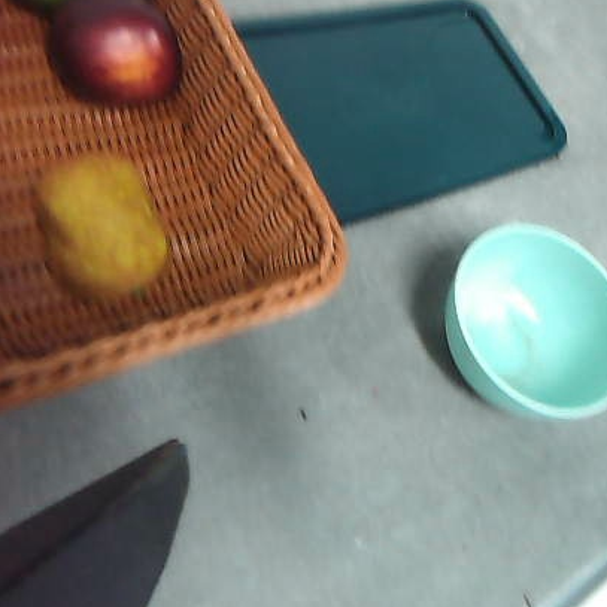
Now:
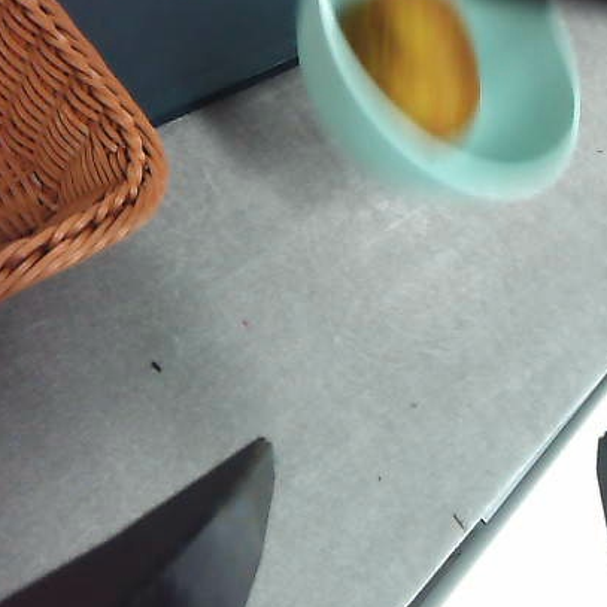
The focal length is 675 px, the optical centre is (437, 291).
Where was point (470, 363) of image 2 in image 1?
[553, 462]
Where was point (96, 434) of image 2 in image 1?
[250, 459]
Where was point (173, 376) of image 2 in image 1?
[315, 424]
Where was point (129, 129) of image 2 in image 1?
[326, 228]
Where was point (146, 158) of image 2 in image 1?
[334, 251]
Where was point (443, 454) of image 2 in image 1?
[521, 537]
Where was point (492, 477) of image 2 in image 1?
[562, 569]
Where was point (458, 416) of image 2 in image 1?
[538, 507]
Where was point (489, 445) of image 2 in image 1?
[563, 539]
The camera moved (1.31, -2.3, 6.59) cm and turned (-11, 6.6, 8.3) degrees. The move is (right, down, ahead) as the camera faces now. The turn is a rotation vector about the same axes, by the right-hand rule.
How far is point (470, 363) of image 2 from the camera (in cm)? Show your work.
In image 1: (553, 462)
Lens distortion: small
Corrected for the turn = (553, 462) rotated by (11, -6.6, -8.3) degrees = (485, 316)
Parallax in y = 316 - 363 = -47 px
Pixels from centre = 316 - 291 = 25 px
Depth = (focal length * move down - pixels from centre * move ahead) / parallax = (675 * (-2.3) - 25 * 6.59) / (-47) = (-1552.5 - 164.75) / (-47) = -1717.25 / (-47) = 36.5 cm
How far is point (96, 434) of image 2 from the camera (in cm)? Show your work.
In image 1: (250, 459)
Lens distortion: small
Corrected for the turn = (250, 459) rotated by (11, -6.6, -8.3) degrees = (188, 361)
Parallax in x = 188 - 96 = 92 px
Pixels from centre = 188 - 437 = -249 px
Depth = (focal length * move right - pixels from centre * move ahead) / parallax = (675 * 1.31 - (-249) * 6.59) / 92 = (884.25 - (-1640.91)) / 92 = 2525.16 / 92 = 27.4 cm
